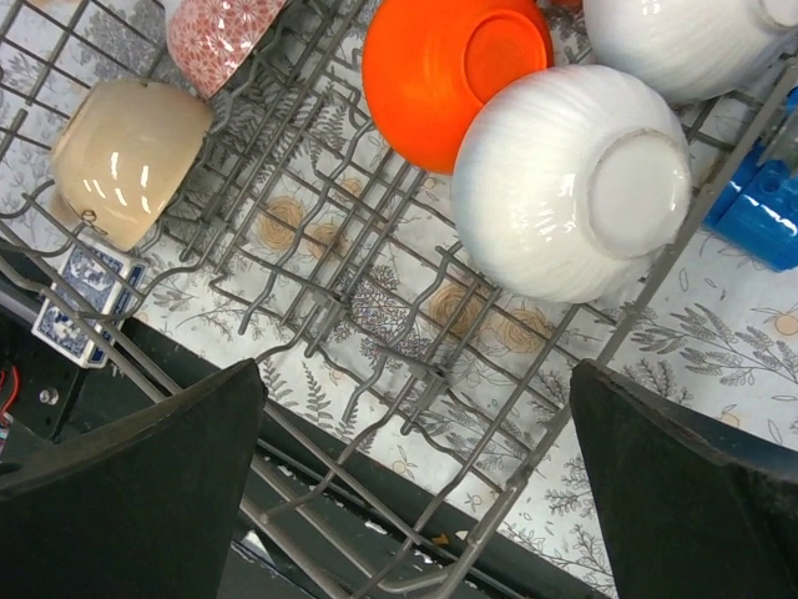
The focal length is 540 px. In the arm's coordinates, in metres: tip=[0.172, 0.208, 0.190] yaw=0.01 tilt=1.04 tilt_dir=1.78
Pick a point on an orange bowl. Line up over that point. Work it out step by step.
Orange bowl: pixel (450, 49)
Going straight down, the gripper lands at: (517, 374)
Gap right in the picture ≈ -0.012 m
Gap up in the picture ≈ 0.152 m
Picture right, in the arm's axes = (cos(yaw), sin(yaw)) = (cos(0.01), sin(0.01)) = (1.000, 0.010)
Picture up, in the arm's axes = (-sin(yaw), cos(yaw)) = (-0.010, 1.000)
Move = gap right × picture right + gap up × picture up = -0.012 × (1.000, 0.010) + 0.152 × (-0.010, 1.000) = (-0.014, 0.152) m
New position = tip + move = (0.172, 0.208) + (-0.014, 0.152) = (0.158, 0.360) m
Distance to move = √((-0.014)² + 0.152²) = 0.153 m
Lined up before moving (within 0.02 m)? 0.153 ≥ 0.02, so no
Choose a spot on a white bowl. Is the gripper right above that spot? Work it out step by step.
White bowl: pixel (572, 175)
Going straight down, the gripper lands at: (517, 374)
Gap right in the picture ≈ 0.041 m
Gap up in the picture ≈ 0.080 m
Picture right, in the arm's axes = (cos(yaw), sin(yaw)) = (cos(0.01), sin(0.01)) = (1.000, 0.010)
Picture up, in the arm's axes = (-sin(yaw), cos(yaw)) = (-0.010, 1.000)
Move = gap right × picture right + gap up × picture up = 0.041 × (1.000, 0.010) + 0.080 × (-0.010, 1.000) = (0.040, 0.080) m
New position = tip + move = (0.172, 0.208) + (0.040, 0.080) = (0.212, 0.288) m
Distance to move = √(0.040² + 0.080²) = 0.089 m
Lined up (within 0.02 m)? 0.089 ≥ 0.02, so no
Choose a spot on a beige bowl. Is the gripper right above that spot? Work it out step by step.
Beige bowl: pixel (131, 136)
Going straight down, the gripper lands at: (517, 374)
Gap right in the picture ≈ -0.210 m
Gap up in the picture ≈ 0.140 m
Picture right, in the arm's axes = (cos(yaw), sin(yaw)) = (cos(0.01), sin(0.01)) = (1.000, 0.010)
Picture up, in the arm's axes = (-sin(yaw), cos(yaw)) = (-0.010, 1.000)
Move = gap right × picture right + gap up × picture up = -0.210 × (1.000, 0.010) + 0.140 × (-0.010, 1.000) = (-0.211, 0.138) m
New position = tip + move = (0.172, 0.208) + (-0.211, 0.138) = (-0.039, 0.346) m
Distance to move = √((-0.211)² + 0.138²) = 0.252 m
Lined up (within 0.02 m)? 0.252 ≥ 0.02, so no
